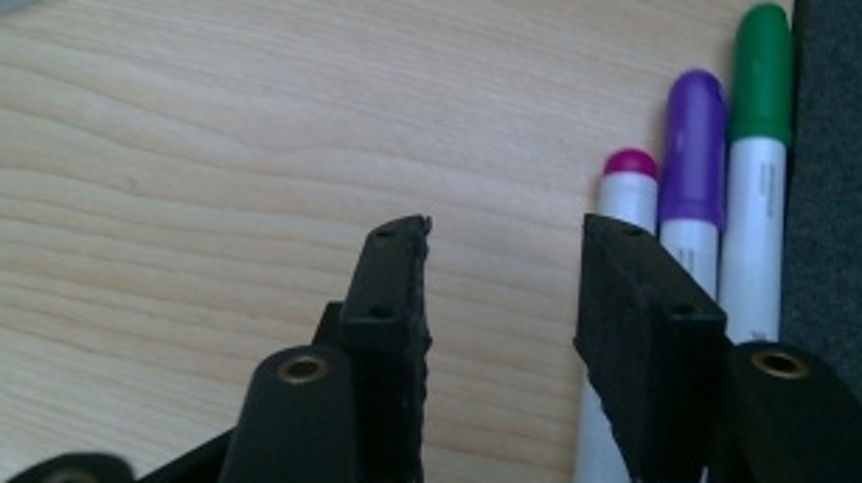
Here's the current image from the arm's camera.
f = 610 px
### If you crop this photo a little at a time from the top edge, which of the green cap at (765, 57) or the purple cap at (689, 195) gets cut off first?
The green cap

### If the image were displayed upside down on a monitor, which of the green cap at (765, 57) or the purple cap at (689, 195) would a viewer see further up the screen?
The purple cap

